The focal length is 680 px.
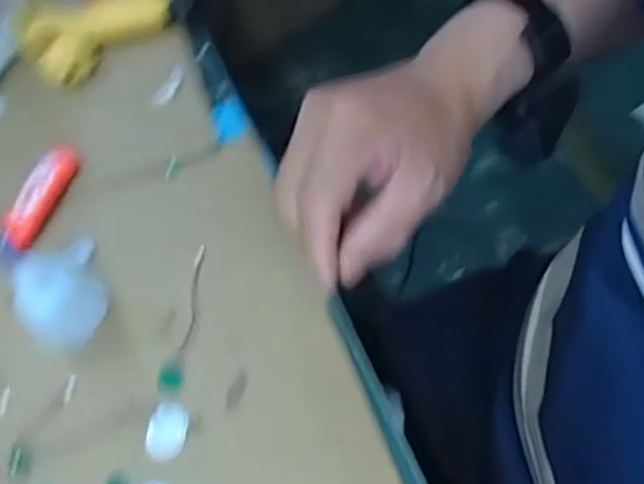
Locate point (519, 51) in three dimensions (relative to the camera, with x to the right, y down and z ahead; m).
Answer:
(0.111, -0.107, 0.378)

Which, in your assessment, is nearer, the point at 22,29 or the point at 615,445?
the point at 615,445

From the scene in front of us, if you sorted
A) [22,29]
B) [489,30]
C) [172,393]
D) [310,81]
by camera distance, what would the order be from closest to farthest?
1. [489,30]
2. [172,393]
3. [22,29]
4. [310,81]

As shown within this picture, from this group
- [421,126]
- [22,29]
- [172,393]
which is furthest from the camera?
[22,29]

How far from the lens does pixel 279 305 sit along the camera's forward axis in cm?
43.8

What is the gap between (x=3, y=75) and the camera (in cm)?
53.1

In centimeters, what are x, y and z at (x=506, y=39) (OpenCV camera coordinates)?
(10.4, -11.3, 37.9)

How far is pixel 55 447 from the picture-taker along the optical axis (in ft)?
1.385

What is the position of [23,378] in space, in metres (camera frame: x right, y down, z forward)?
(-0.178, 0.084, 0.438)

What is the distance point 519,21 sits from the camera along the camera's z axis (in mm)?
378

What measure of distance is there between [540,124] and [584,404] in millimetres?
173

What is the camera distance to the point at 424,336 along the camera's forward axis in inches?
23.54

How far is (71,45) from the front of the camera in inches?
20.80

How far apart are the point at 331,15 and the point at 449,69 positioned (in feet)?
4.248

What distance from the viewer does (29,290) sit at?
0.392 m

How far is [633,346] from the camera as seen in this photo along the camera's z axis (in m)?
0.347

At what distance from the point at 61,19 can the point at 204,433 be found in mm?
317

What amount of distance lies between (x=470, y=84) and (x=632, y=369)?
0.178 meters

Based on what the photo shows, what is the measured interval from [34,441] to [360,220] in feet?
0.799

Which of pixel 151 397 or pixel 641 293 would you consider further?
pixel 151 397

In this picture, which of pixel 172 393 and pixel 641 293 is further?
pixel 172 393

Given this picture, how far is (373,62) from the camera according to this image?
5.528 feet

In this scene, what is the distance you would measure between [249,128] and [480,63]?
0.620ft
